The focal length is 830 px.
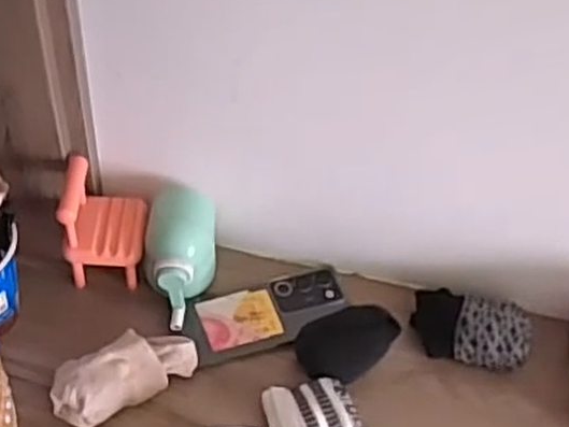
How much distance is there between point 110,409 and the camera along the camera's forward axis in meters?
0.669

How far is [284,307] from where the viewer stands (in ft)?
2.533

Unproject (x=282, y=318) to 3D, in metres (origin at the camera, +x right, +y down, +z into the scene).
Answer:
(-0.005, 0.097, 0.763)

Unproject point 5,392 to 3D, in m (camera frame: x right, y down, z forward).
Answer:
(-0.226, 0.146, 0.639)

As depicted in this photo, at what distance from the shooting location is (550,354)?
76.6cm

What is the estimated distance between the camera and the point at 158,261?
2.355ft

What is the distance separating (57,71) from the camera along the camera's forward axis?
66.0cm

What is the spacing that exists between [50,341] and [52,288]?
0.053 meters

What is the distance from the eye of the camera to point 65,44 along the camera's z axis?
65.0cm

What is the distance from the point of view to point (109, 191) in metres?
0.798

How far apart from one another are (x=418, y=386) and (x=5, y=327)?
36.8cm

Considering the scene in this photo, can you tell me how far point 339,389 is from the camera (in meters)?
0.685

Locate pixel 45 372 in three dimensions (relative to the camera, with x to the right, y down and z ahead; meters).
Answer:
(-0.215, 0.144, 0.717)

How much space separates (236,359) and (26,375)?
18.9 centimetres

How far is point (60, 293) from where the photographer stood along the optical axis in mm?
762

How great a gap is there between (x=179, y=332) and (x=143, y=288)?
81 mm
